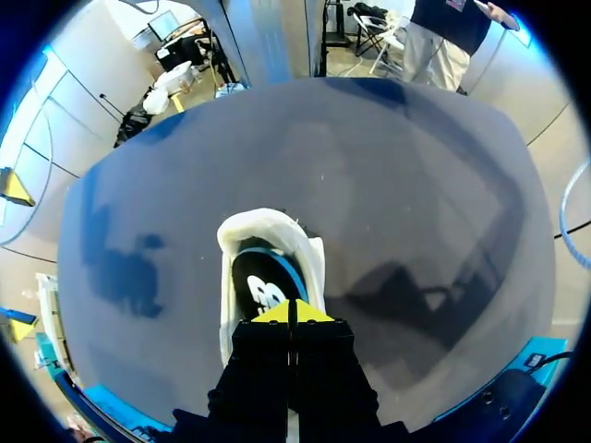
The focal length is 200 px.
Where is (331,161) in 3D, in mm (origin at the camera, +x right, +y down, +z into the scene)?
(49, -85, 245)

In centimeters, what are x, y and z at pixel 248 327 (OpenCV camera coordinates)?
(-2.0, 4.5, 7.7)

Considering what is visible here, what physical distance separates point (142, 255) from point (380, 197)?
0.359 metres

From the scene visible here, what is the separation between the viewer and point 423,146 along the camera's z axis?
0.239 m

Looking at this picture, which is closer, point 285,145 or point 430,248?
point 430,248

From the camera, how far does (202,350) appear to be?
0.200 metres

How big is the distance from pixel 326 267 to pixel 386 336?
11.6cm

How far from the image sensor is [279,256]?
4.73 inches

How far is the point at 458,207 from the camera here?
21.2cm

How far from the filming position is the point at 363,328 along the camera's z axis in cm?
19.2

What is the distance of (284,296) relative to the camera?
0.409ft

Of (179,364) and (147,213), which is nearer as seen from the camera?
(179,364)

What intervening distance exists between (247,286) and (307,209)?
12.7 centimetres

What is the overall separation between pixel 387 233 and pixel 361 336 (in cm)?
12.6

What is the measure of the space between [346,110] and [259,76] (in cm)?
47.5

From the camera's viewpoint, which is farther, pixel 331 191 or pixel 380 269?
pixel 331 191

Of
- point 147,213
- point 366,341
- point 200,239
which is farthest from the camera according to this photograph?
point 147,213

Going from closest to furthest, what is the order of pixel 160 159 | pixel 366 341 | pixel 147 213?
1. pixel 366 341
2. pixel 147 213
3. pixel 160 159

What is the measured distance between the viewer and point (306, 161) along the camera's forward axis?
247mm

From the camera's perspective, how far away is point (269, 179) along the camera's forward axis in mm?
246

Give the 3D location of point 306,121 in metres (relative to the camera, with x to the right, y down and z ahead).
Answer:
(0.018, -0.158, 0.265)

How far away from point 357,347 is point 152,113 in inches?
94.19

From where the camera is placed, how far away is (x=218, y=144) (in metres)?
0.271
